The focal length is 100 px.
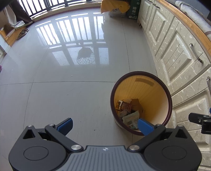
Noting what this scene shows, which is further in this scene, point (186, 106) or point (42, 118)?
point (42, 118)

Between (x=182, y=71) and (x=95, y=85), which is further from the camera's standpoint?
(x=95, y=85)

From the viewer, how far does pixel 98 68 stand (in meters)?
0.708

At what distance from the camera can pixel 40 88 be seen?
2.160ft

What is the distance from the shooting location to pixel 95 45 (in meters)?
0.804

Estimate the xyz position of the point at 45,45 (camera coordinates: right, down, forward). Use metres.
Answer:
(-0.676, -0.569, 0.848)

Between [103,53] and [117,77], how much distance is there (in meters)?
0.263

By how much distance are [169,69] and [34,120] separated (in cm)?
96.7

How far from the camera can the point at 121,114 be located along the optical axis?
495mm

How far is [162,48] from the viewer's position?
1.743 ft

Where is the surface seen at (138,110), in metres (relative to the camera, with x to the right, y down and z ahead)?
(0.196, 0.083, 0.552)

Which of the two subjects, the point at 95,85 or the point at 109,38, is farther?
the point at 109,38

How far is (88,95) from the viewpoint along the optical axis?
63.0 centimetres

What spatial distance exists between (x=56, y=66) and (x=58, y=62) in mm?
42

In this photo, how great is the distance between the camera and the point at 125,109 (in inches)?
19.64

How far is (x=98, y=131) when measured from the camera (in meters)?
0.548

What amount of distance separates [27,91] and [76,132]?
57.5 centimetres
